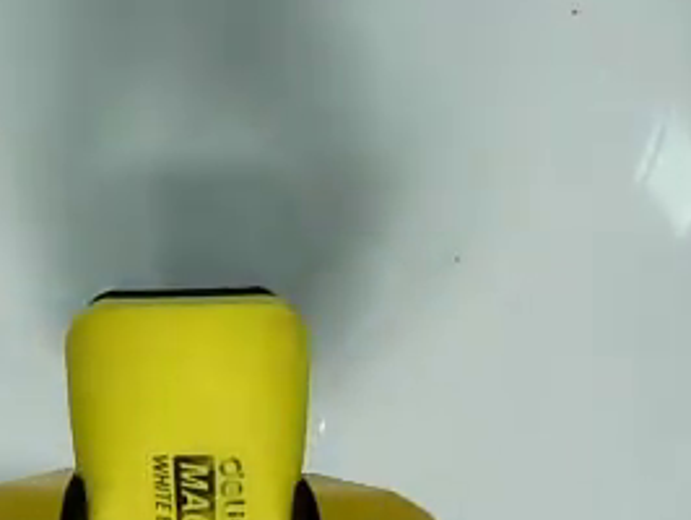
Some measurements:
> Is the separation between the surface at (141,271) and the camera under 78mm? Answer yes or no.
No
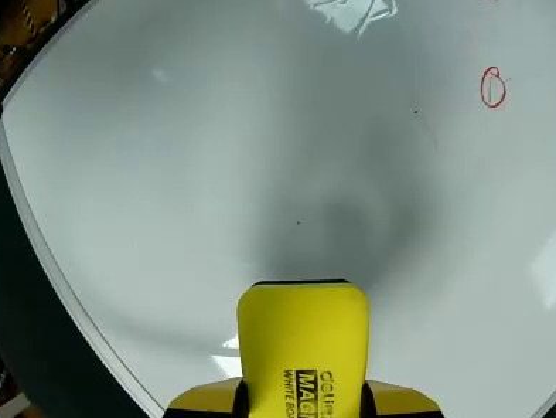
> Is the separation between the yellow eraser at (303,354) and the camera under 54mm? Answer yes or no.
No
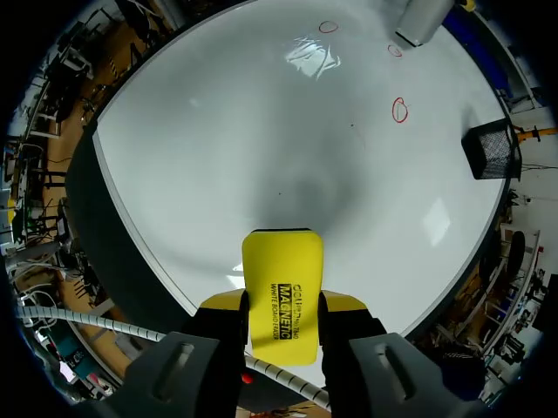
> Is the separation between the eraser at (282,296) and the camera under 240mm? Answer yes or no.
Yes
